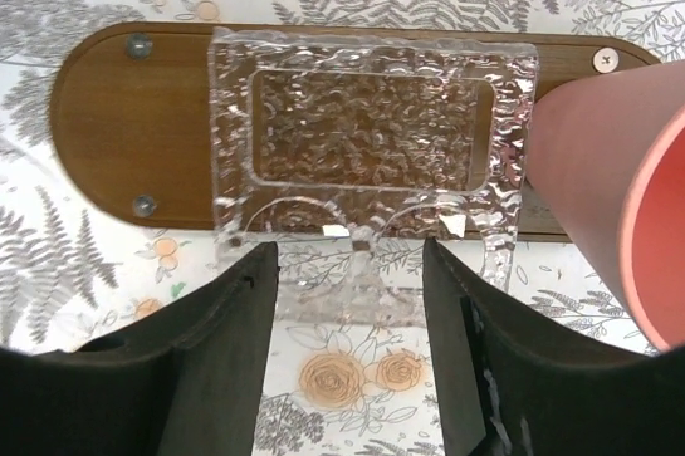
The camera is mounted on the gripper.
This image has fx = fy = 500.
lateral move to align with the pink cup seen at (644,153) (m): right by 0.07
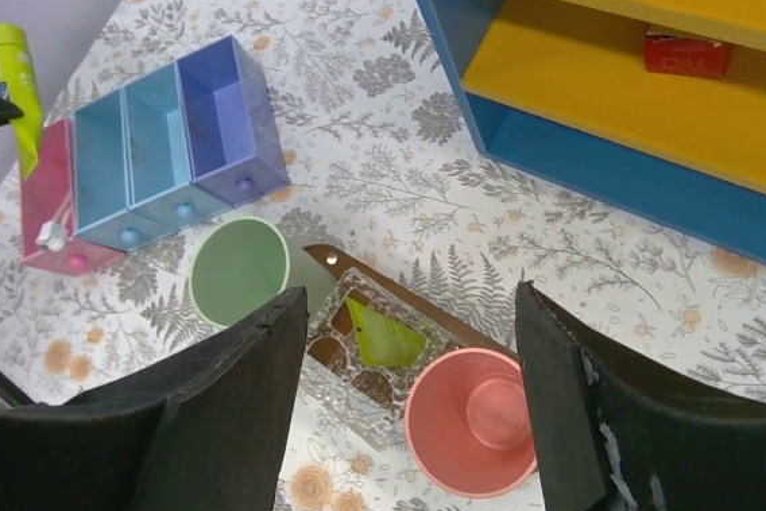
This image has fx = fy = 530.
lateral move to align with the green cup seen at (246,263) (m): left by 0.15
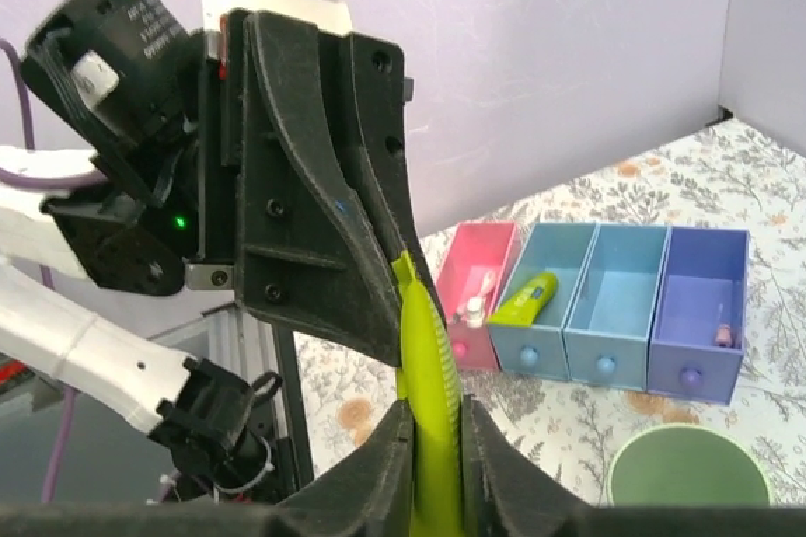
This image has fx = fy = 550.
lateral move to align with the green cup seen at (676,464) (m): right by 0.15
